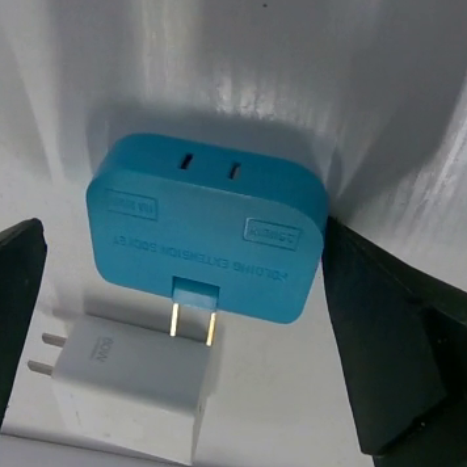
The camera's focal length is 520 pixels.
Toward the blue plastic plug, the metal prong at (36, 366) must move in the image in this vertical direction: up.
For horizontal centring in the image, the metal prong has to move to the right.
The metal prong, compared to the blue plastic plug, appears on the left side in the image.
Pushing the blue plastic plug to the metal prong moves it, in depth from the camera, farther
